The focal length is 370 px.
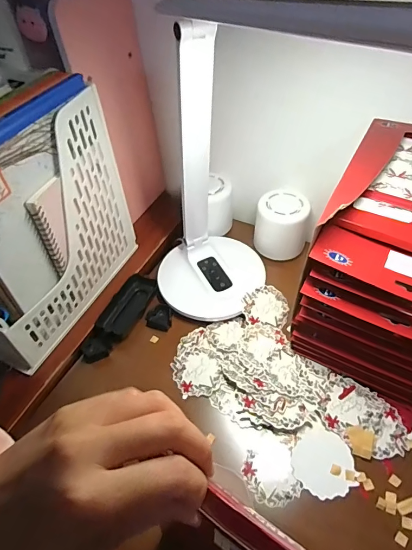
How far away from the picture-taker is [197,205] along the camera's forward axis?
0.526 metres

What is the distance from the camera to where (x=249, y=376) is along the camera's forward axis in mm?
469

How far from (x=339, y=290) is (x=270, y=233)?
0.719 ft

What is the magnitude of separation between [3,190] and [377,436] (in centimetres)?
49.2

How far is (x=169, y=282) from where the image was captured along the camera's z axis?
57.7 centimetres

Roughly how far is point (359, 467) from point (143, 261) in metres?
0.424

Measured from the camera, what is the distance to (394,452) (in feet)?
1.385

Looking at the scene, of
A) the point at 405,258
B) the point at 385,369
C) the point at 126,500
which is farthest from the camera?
the point at 385,369

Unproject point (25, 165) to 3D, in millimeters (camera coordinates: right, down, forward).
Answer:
(-188, -114, 382)

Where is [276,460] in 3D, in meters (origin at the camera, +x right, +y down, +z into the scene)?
(0.081, 0.214, 0.423)

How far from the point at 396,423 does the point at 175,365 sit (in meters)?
0.281

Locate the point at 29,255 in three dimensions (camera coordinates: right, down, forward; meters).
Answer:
(-0.205, -0.023, 0.426)

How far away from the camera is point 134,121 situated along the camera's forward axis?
2.001 ft

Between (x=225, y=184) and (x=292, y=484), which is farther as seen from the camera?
(x=225, y=184)

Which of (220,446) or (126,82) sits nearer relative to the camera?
(220,446)

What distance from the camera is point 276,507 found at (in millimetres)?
393

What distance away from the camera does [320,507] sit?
0.392 m

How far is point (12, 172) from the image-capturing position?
372 mm

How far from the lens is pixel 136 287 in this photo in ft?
1.932

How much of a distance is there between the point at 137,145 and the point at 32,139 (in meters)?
0.275

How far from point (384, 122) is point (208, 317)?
0.346 metres

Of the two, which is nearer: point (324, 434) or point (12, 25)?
point (324, 434)

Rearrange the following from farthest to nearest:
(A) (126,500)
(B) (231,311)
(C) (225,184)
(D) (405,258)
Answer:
(C) (225,184) → (B) (231,311) → (D) (405,258) → (A) (126,500)
